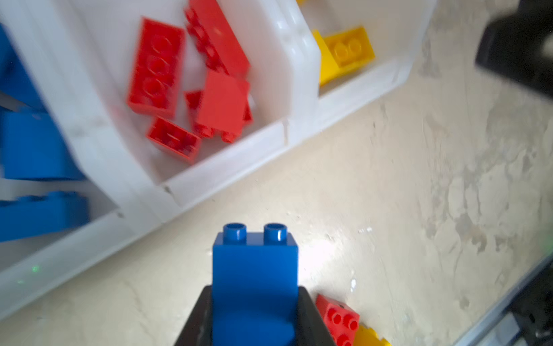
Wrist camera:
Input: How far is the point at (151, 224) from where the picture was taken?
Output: Approx. 0.142 m
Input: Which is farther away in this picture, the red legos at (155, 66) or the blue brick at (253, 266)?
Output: The red legos
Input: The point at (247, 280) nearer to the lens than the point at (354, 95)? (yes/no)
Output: Yes
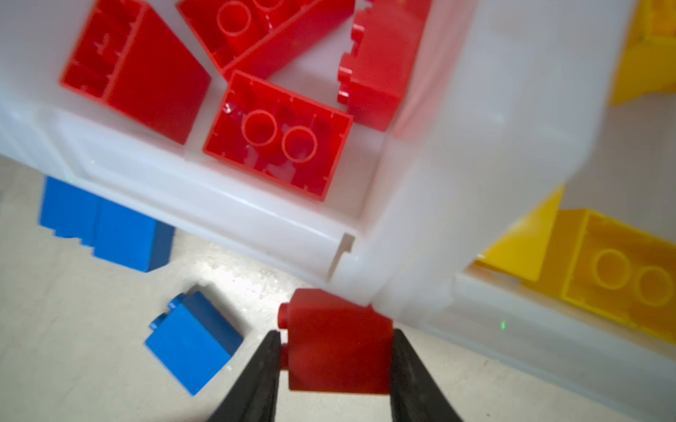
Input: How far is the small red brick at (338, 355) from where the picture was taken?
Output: Approx. 0.083 m
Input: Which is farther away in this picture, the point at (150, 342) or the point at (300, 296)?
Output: The point at (150, 342)
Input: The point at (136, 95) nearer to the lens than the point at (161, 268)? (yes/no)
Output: Yes
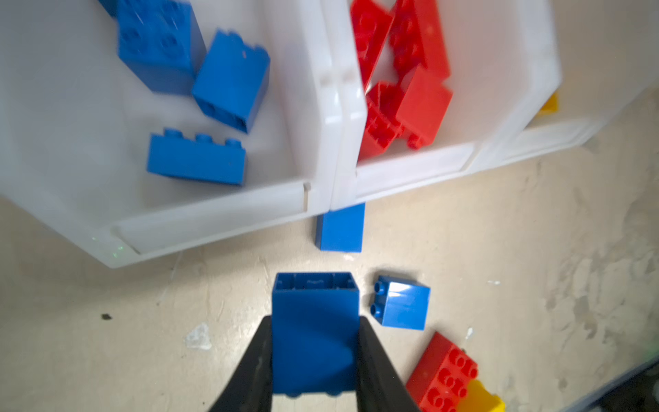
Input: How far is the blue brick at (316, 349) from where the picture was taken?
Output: Approx. 0.082 m
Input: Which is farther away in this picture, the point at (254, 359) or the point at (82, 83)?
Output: The point at (82, 83)
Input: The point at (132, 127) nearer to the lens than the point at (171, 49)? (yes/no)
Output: No
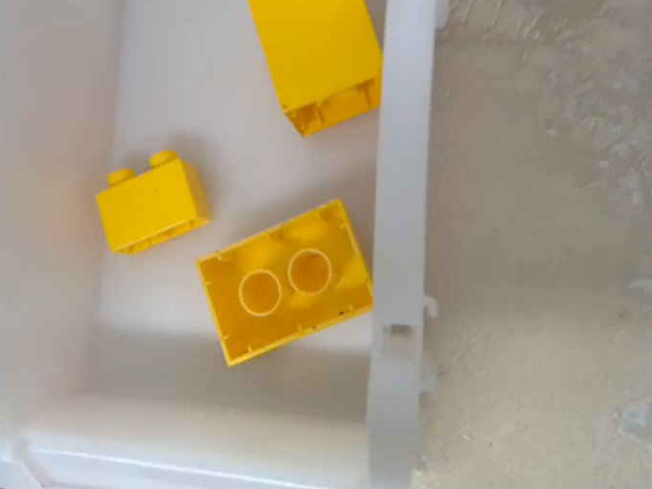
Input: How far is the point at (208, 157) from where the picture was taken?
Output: Approx. 0.220 m
